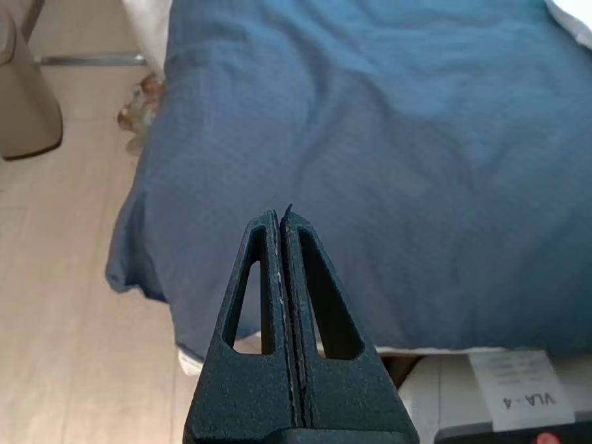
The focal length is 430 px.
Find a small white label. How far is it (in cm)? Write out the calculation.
Position in the image: (525, 398)
Opposite edges: (482, 393), (560, 384)
Size in the image = √((560 - 482)² + (393 - 384)²) = 79 px
Real size ≈ 9.7 cm
Distance from the camera = focal length × real size / size in the image = 430 × 9.7 / 79 = 52.8 cm
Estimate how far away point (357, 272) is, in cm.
36.6
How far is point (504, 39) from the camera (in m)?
0.366
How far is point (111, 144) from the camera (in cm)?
114.5
